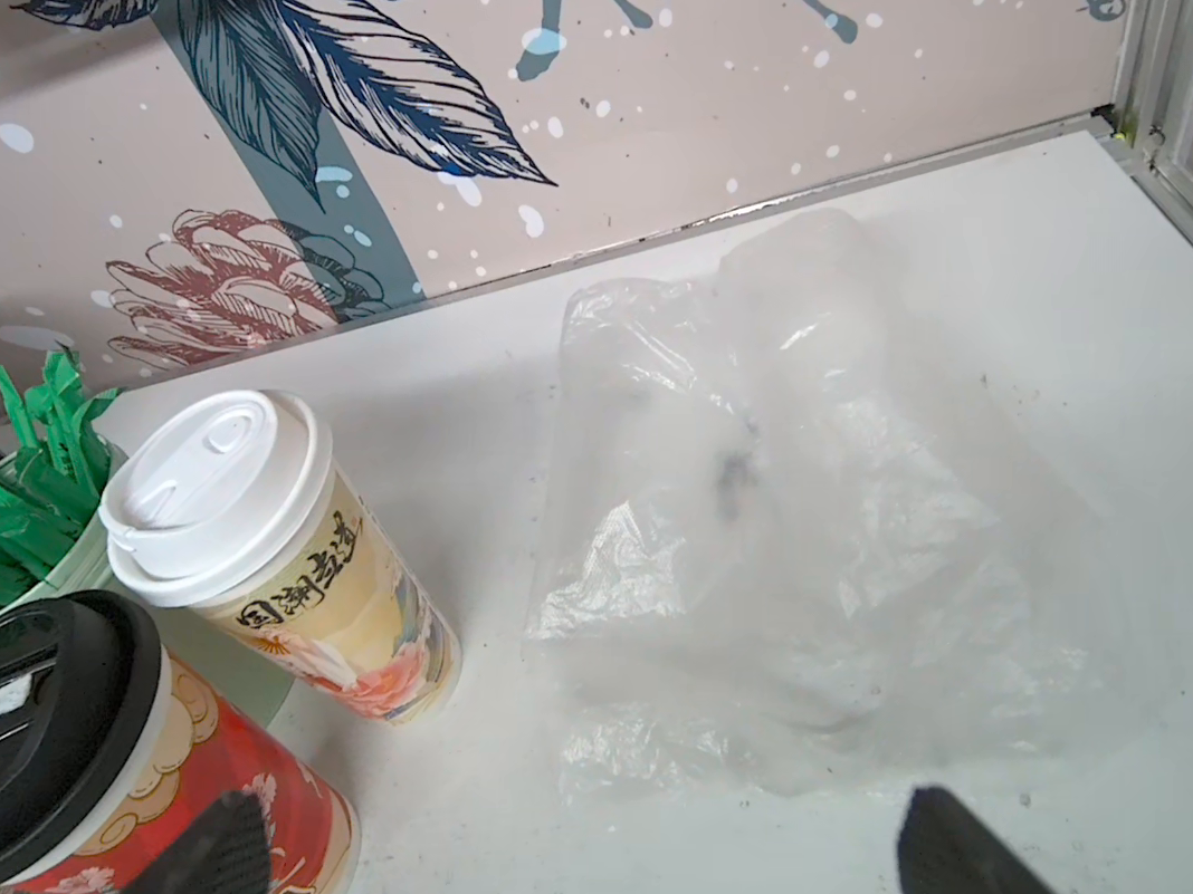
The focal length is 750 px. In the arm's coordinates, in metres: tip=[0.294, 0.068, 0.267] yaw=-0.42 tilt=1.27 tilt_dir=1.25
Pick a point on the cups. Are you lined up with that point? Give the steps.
Cups: at (213, 756)
Spot straight below the gripper: below the image
Error right in the image ≈ -0.182 m
Error up in the image ≈ 0.076 m
Image right, in the arm's axes = (cos(yaw), sin(yaw)) = (cos(-0.42), sin(-0.42)) = (0.913, -0.408)
Image up, in the arm's axes = (-sin(yaw), cos(yaw)) = (0.408, 0.913)
Move = error right · image right + error up · image up = -0.182 · (0.913, -0.408) + 0.076 · (0.408, 0.913) = (-0.135, 0.144) m
Goal = tip + move = (0.294, 0.068) + (-0.135, 0.144) = (0.159, 0.212) m
Distance to move = √((-0.135)² + 0.144²) = 0.197 m
Lined up (within 0.02 m)? 0.197 ≥ 0.02, so no
